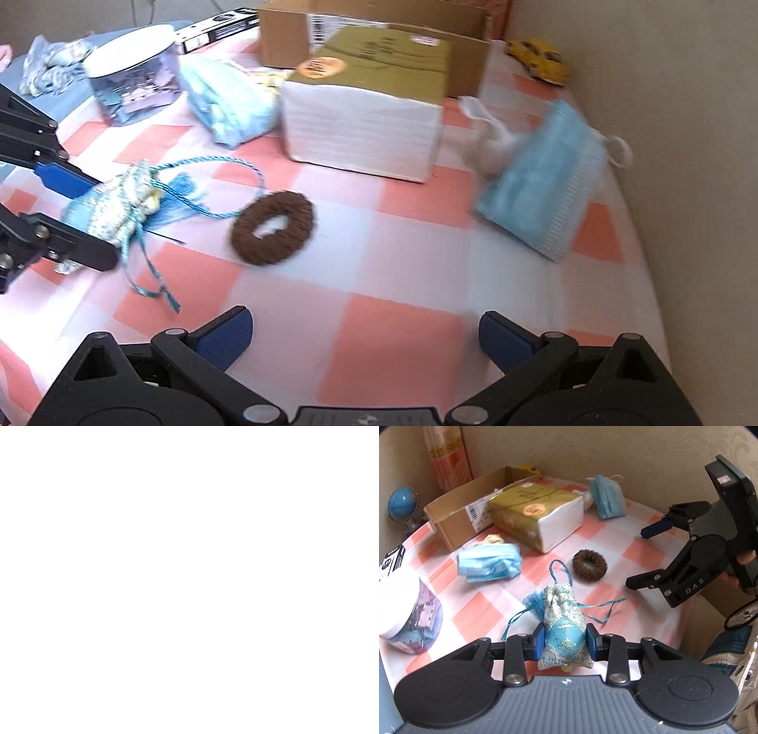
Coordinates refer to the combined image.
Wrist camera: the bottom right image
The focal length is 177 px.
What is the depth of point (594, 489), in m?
0.288
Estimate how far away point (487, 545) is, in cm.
20.4
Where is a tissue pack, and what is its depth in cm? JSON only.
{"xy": [537, 513], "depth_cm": 21.0}
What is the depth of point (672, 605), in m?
0.146
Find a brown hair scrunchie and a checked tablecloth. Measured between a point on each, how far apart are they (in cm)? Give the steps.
Brown hair scrunchie: at (589, 565), depth ≈ 22.6 cm
Checked tablecloth: at (616, 539), depth ≈ 26.4 cm
Difference across the image ≈ 6.7 cm
Depth difference = 26.4 - 22.6 = 3.8 cm
Straight-line distance = sqrt(difference across the image^2 + depth difference^2) = sqrt(6.7^2 + 3.8^2) = 7.7 cm
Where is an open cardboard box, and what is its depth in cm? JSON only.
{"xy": [457, 516], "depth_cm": 23.2}
